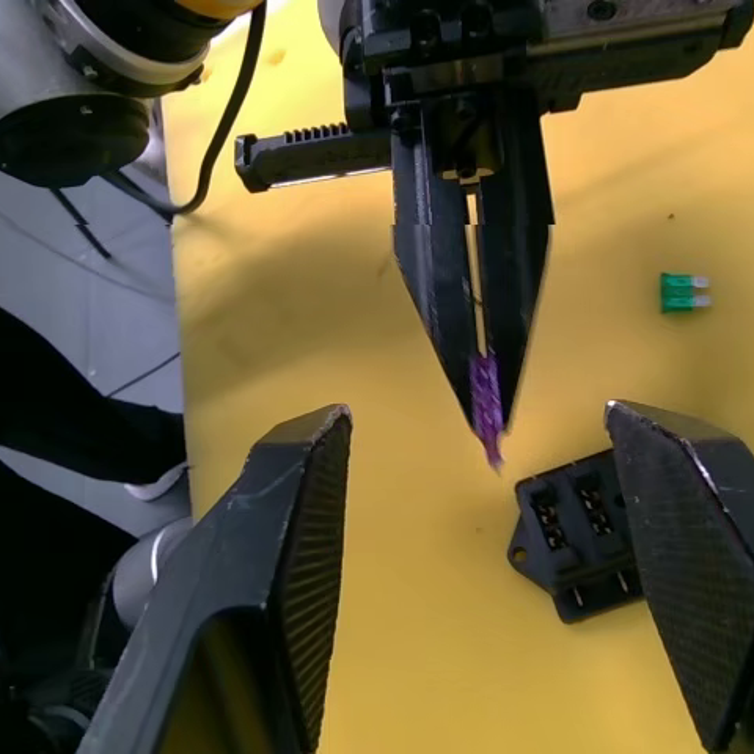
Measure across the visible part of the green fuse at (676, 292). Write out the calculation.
Real size: about 1.8 cm
Edges: (660, 292), (706, 292)
Size in pixels = 706 - 660 = 46 px
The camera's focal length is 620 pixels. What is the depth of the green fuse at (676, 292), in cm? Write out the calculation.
Distance from the camera = focal length * real size / size in pixels = 620 * 1.8 / 46 = 24.3 cm
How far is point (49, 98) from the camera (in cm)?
22.7
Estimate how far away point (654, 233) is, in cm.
27.0
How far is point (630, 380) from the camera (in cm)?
23.9
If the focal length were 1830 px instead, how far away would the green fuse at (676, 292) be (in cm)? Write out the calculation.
Distance from the camera = focal length * real size / size in pixels = 1830 * 1.8 / 46 = 71.6 cm
